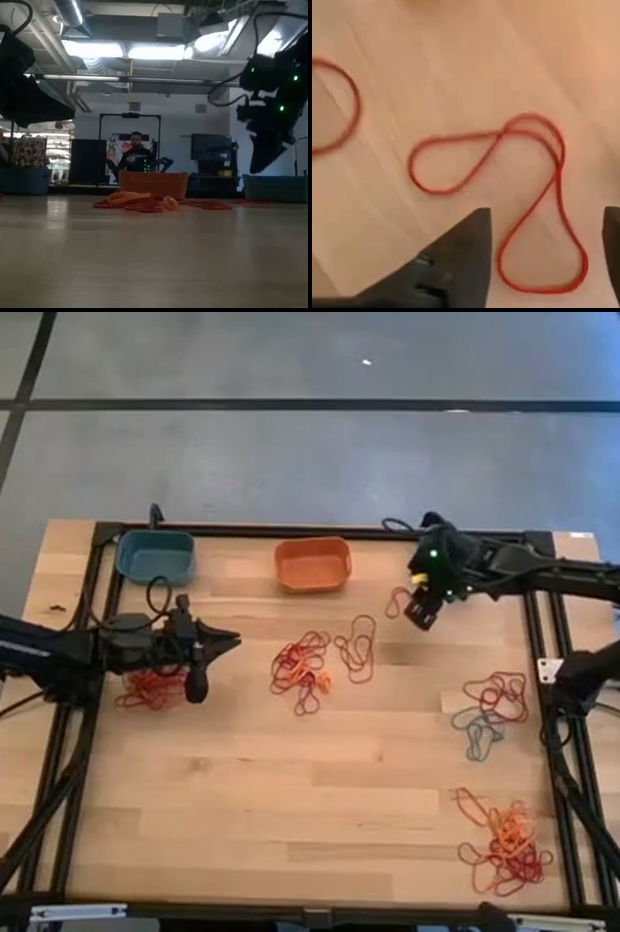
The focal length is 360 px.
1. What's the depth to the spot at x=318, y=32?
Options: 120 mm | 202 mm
202 mm
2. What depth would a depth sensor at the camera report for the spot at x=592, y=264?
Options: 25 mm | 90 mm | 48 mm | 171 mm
171 mm
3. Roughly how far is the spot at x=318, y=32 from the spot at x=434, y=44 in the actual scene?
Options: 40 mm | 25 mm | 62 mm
62 mm
